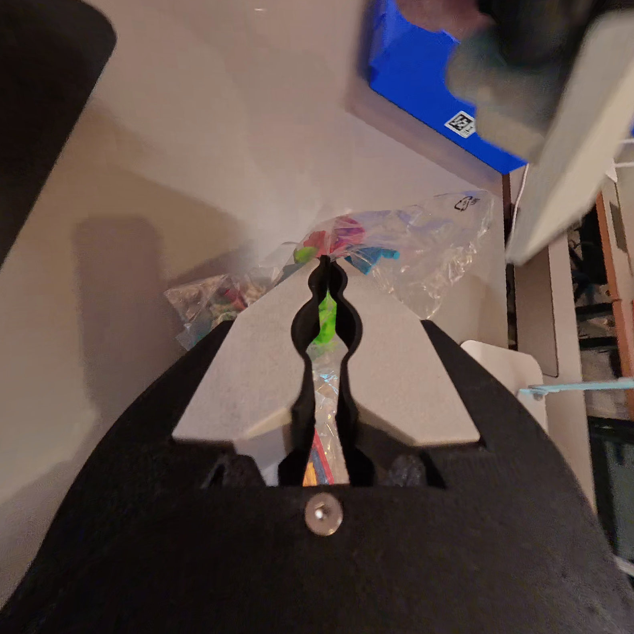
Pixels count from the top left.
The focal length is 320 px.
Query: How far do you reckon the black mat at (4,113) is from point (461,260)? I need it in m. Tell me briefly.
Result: The black mat at (4,113) and point (461,260) are 0.285 meters apart.
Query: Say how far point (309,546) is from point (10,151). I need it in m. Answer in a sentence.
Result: A string stretched from point (309,546) to point (10,151) would measure 0.276 meters.
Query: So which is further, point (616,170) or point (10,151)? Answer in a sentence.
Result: Of the two, point (616,170) and point (10,151), the farther is point (616,170).
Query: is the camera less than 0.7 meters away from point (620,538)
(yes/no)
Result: no
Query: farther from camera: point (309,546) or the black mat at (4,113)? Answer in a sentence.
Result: Between point (309,546) and the black mat at (4,113), the greater distance from the camera belongs to the black mat at (4,113).
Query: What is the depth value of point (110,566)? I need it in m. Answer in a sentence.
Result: Relative to the camera, point (110,566) sits at a depth of 0.048 meters.
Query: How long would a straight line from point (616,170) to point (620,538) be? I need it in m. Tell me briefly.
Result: The estimated distance from point (620,538) to point (616,170) is 1.706 meters.
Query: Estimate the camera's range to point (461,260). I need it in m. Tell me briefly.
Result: Measured from the camera, point (461,260) is 0.152 meters away.
